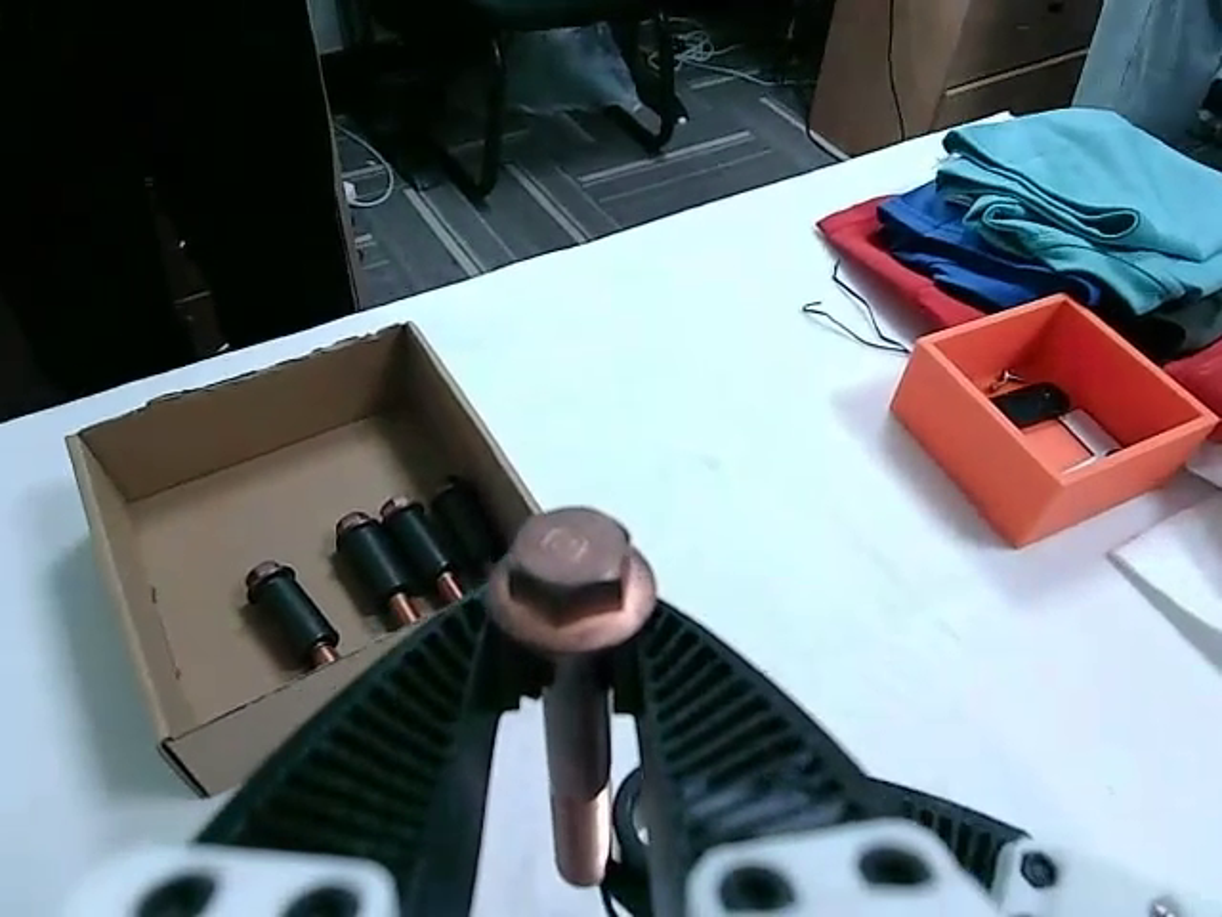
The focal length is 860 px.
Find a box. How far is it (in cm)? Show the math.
Location: (1024, 478)
Opposite edges: (973, 321), (1127, 498)
Apparent span = √((1127 − 973)² + (498 − 321)²) = 235 px
Actual span ≈ 11.1 cm
Distance from the camera = focal length × actual span / apparent span = 860 × 11.1 / 235 = 40.6 cm
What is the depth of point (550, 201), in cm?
169.6
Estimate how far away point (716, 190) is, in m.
1.74
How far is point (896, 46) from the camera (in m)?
1.67
